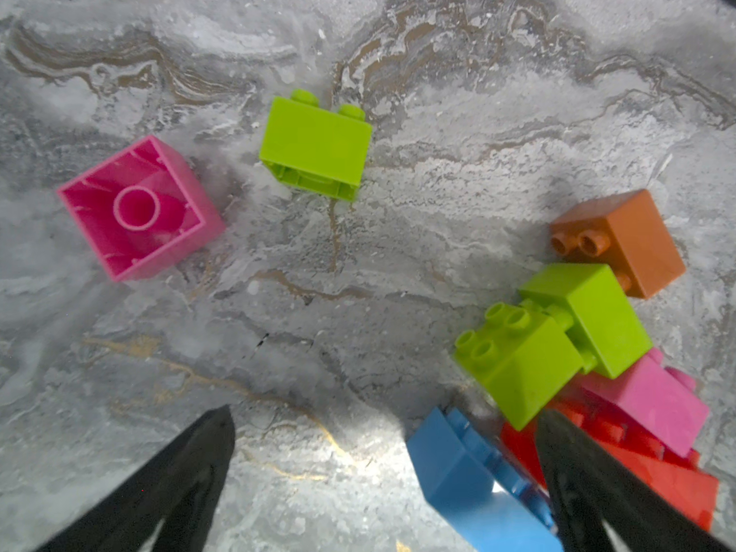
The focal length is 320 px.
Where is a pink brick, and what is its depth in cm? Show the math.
Location: (652, 392)
Edge pixels: (630, 418), (665, 367)
Size in the image = √((665 − 630)² + (418 − 367)²) = 62 px
Actual size ≈ 2.1 cm
Distance = focal length × actual size ÷ size in the image = 320 × 2.1 ÷ 62 = 10.8 cm
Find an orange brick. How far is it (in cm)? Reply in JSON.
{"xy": [610, 231], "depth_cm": 11.2}
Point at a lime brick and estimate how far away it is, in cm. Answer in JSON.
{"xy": [607, 333], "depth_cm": 11.0}
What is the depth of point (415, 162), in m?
0.137
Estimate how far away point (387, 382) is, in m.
0.132
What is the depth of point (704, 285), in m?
0.153
